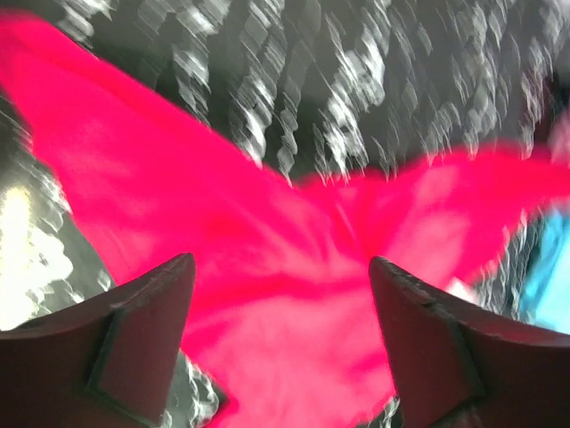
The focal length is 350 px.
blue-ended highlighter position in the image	No blue-ended highlighter in view.
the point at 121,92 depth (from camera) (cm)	27.1
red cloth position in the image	268,224
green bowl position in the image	Green bowl not visible.
